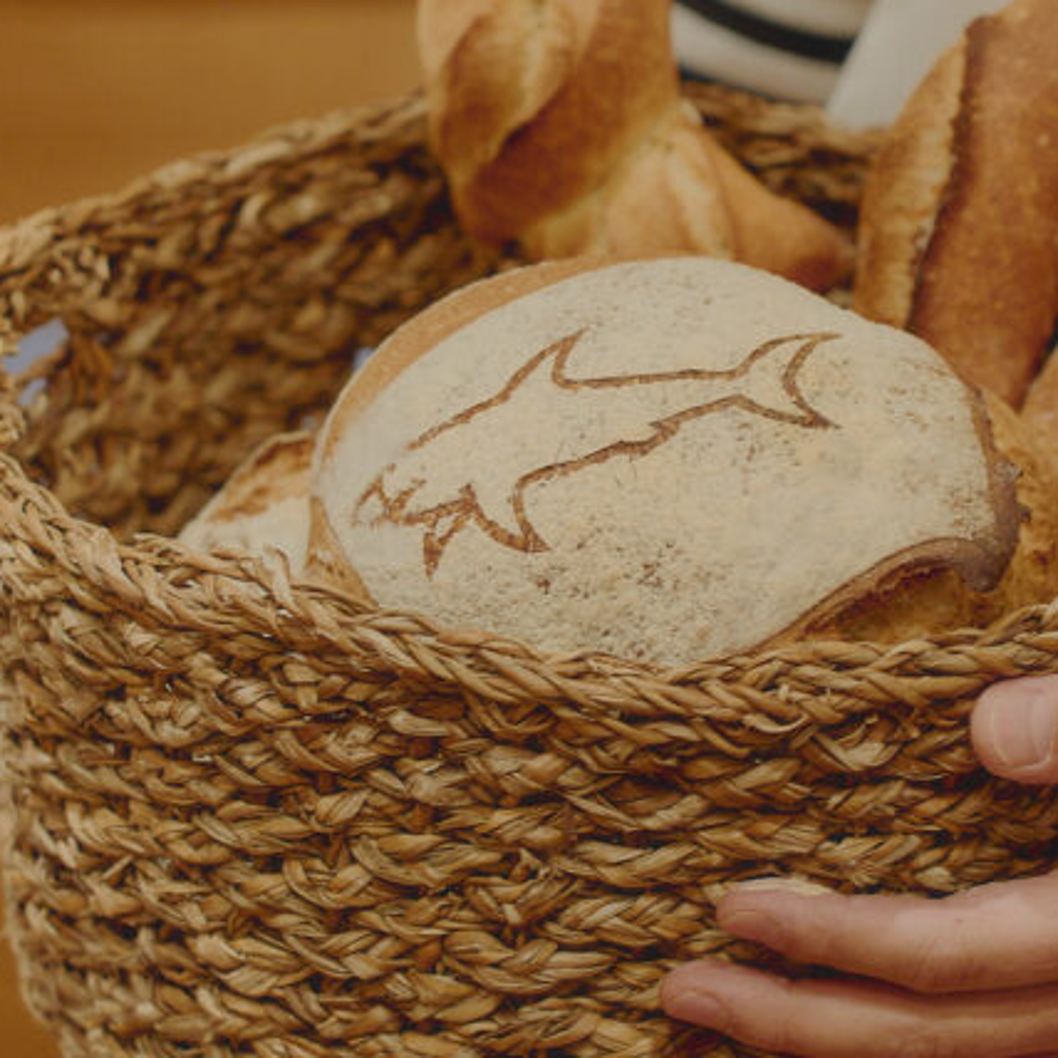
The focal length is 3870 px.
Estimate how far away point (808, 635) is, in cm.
99.3
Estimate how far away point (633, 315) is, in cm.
104.1
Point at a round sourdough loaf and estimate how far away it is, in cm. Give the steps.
Location: (655, 464)
Edges: (320, 454), (1017, 479)
Size in the image = sqrt((1017 - 320)**2 + (479 - 454)**2) = 697 px
Real size ~ 18.1 cm
Distance = focal length * real size / size in the image = 3870 * 18.1 / 697 = 100.5 cm
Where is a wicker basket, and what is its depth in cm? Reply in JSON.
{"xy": [417, 781], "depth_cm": 98.4}
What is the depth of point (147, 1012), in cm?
105.5
